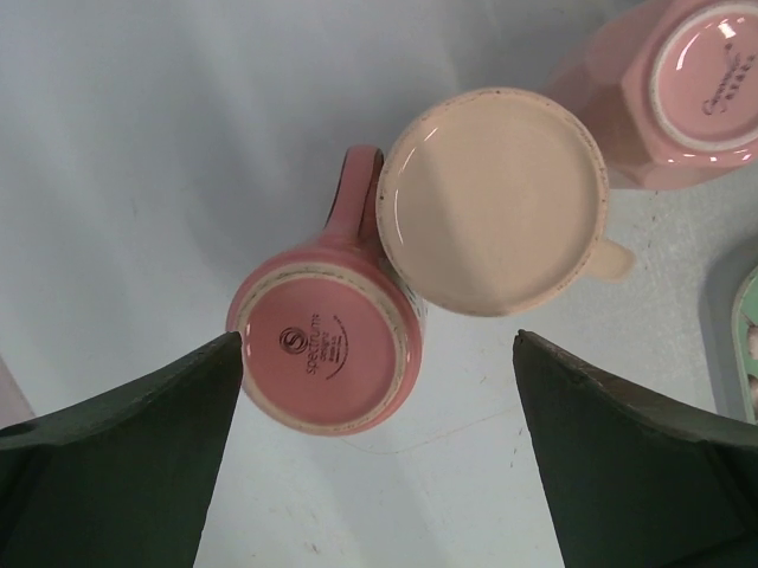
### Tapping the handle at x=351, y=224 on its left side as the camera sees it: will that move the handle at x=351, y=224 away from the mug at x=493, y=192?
no

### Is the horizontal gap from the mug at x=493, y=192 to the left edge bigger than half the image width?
yes

